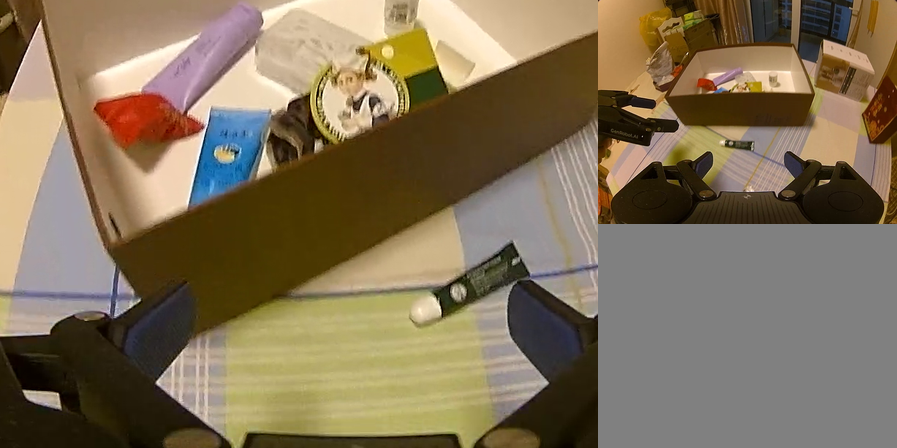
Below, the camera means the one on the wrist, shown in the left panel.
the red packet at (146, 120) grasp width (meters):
0.035
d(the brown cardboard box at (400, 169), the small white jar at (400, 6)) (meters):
0.186
